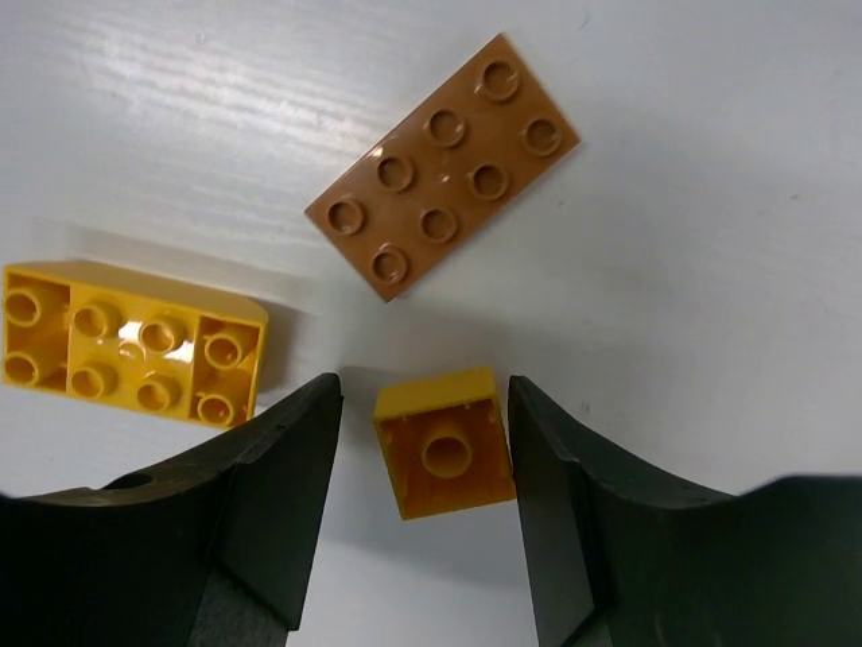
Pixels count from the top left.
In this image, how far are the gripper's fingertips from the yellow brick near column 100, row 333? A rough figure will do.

Around 8 cm.

